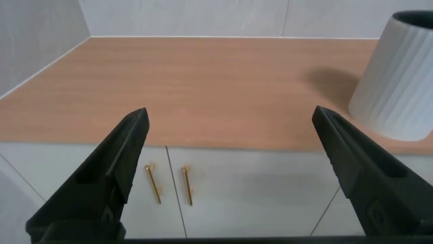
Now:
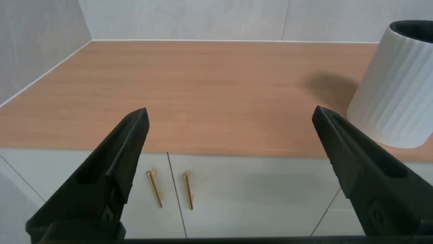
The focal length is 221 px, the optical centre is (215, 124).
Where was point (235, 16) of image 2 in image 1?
[235, 12]
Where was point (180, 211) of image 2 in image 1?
[180, 208]
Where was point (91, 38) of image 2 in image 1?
[90, 35]
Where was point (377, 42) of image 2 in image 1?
[378, 38]
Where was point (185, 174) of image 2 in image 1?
[184, 169]
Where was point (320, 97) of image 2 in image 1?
[321, 92]
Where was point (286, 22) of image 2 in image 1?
[286, 18]
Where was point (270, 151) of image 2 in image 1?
[271, 144]
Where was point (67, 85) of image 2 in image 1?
[65, 80]
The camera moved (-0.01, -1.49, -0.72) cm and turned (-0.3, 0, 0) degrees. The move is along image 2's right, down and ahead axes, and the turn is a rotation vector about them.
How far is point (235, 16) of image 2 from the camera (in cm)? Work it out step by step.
In image 1: (235, 12)
Lens distortion: small
Corrected for the turn = (235, 12) rotated by (0.3, 0, 0) degrees = (235, 11)
Disparity in y = 11 − 16 = -5 px, too small to triangulate
Depth ≈ 80.3 cm
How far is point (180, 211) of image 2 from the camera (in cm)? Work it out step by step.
In image 1: (180, 208)
Lens distortion: small
Corrected for the turn = (180, 208) rotated by (0.3, 0, 0) degrees = (180, 207)
Disparity in y = 207 − 211 = -4 px, too small to triangulate
Depth ≈ 64.7 cm
